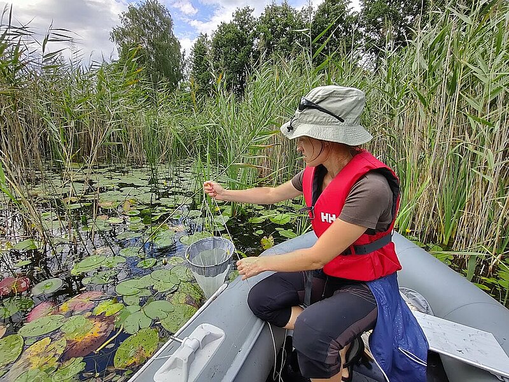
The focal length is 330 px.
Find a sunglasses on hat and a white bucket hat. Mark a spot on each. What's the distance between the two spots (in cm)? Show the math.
Sunglasses on hat: at (312, 106), depth ≈ 110.7 cm
White bucket hat: at (329, 116), depth ≈ 108.2 cm
Difference in the image plane ≈ 6.6 cm
Depth difference = 110.7 − 108.2 = 2.5 cm
Distance = √(difference in the image plane² + depth difference²) = √(6.6² + 2.5²) = 7.1 cm
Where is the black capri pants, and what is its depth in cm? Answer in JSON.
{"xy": [317, 318], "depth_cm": 106.2}
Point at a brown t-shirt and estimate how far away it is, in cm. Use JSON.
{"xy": [364, 202], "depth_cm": 101.1}
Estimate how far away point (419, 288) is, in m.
1.449
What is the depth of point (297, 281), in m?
1.333
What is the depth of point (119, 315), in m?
1.537
